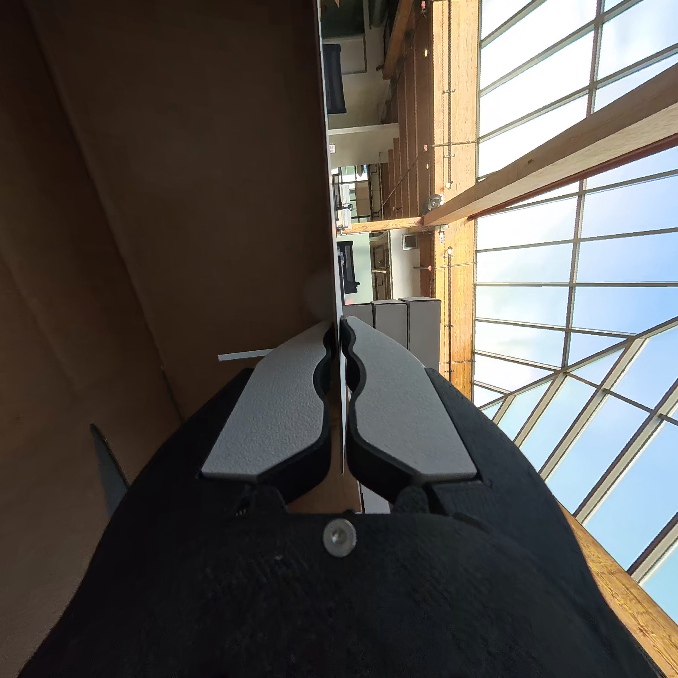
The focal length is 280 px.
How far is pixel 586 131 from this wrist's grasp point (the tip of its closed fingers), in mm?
3273

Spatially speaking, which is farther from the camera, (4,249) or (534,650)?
(4,249)

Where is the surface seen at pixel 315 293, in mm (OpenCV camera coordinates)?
(-12, -23, 144)

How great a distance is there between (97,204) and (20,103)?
36mm

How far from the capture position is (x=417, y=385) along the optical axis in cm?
8.8

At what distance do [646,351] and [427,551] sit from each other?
644.3 centimetres

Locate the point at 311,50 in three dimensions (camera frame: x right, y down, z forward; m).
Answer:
(-0.010, -0.106, 0.104)

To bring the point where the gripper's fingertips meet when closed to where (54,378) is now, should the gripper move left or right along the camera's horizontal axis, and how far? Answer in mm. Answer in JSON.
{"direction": "left", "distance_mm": 98}

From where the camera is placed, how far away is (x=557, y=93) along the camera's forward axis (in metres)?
4.856

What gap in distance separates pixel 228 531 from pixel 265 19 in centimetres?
15.8

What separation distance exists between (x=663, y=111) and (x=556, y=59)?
4.802 metres

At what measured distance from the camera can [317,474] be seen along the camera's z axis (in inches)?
2.93

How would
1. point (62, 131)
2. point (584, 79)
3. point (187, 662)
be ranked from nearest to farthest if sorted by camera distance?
point (187, 662), point (62, 131), point (584, 79)

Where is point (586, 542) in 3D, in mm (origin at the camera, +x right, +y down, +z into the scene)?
(3379, 2777, 3880)

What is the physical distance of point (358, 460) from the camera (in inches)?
2.85

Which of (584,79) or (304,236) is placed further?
(584,79)

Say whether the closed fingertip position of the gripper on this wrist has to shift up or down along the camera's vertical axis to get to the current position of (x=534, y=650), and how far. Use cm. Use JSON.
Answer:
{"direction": "down", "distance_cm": 5.0}

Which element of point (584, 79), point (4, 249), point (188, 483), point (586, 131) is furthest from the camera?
point (584, 79)

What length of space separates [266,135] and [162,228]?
2.52 inches

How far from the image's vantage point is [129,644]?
1.53 inches

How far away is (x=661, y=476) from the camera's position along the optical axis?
3.677 m

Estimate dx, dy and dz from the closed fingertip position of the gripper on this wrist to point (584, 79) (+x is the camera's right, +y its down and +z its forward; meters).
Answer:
(3.913, -4.125, 4.382)

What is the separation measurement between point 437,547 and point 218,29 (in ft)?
0.560

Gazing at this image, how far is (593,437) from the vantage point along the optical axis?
4606 mm

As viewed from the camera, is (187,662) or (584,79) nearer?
(187,662)

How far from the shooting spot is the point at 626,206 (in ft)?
14.637

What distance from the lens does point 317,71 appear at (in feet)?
0.346
